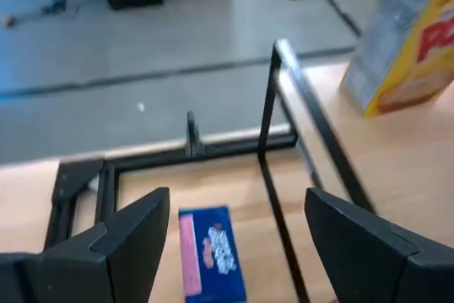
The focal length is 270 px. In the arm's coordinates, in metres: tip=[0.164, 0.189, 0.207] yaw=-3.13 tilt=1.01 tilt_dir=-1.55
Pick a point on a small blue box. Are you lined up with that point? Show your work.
Small blue box: pixel (213, 251)
Going straight down, the gripper lands at: (235, 271)
Gap right in the picture ≈ -0.015 m
Gap up in the picture ≈ 0.013 m
Picture right, in the arm's axes = (cos(yaw), sin(yaw)) = (cos(-3.13), sin(-3.13)) = (-1.000, -0.012)
Picture up, in the arm's axes = (-sin(yaw), cos(yaw)) = (0.012, -1.000)
Move = gap right × picture right + gap up × picture up = -0.015 × (-1.000, -0.012) + 0.013 × (0.012, -1.000) = (0.015, -0.013) m
Goal = tip + move = (0.164, 0.189) + (0.015, -0.013) = (0.179, 0.176) m
Distance to move = √(0.015² + (-0.013)²) = 0.01985 m
Lined up (within 0.02 m)? 0.01985 < 0.02, so yes
